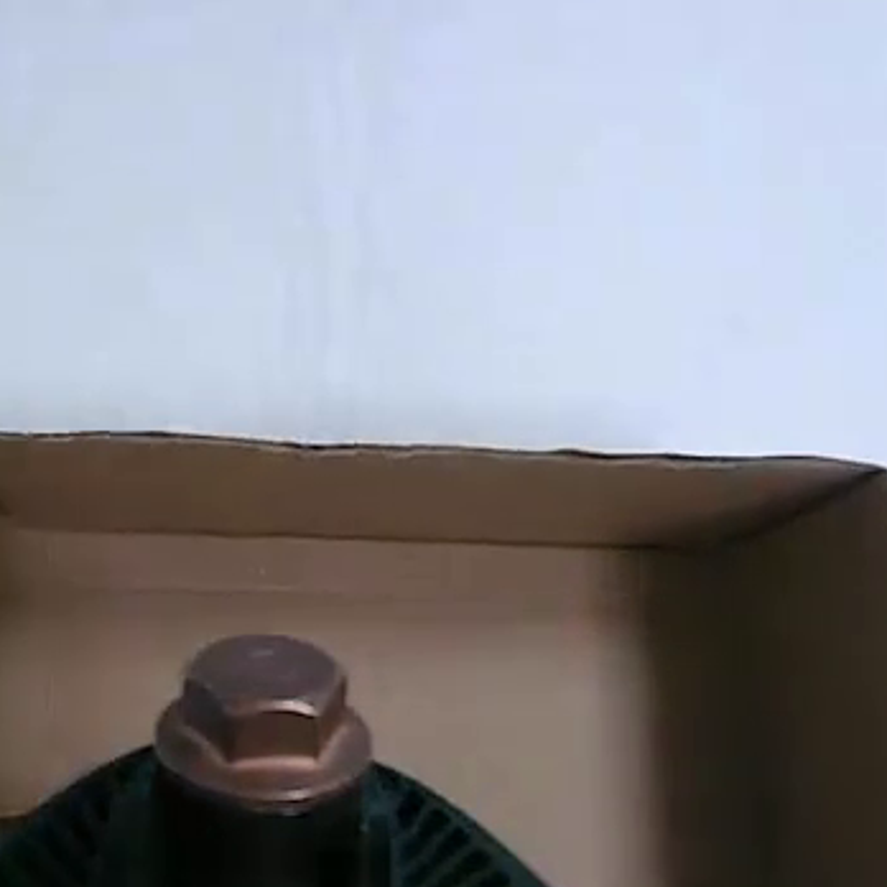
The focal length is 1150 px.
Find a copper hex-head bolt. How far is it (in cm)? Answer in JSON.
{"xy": [263, 732], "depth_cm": 11.4}
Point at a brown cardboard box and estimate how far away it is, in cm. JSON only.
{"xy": [661, 663], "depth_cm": 21.3}
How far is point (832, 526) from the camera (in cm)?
18.9
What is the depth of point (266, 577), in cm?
20.7
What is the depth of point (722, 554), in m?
0.217
